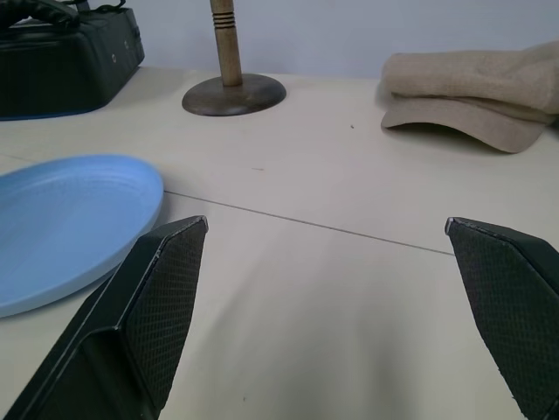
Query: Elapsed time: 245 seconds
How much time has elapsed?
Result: 245 seconds
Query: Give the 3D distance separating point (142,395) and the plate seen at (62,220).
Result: 0.271 m
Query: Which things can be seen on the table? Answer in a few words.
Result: Blue plate, tan cap, wooden post, black case
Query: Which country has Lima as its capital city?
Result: Lima is the capital city of Peru.
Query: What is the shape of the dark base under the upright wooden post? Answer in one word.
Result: Round
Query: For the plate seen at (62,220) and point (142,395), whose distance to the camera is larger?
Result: The plate seen at (62,220)
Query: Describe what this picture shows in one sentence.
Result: A robot gripper's two dark fingers reach over a pale tabletop that holds a blue plate, a tan cap, a wooden post on a round base and a black case.
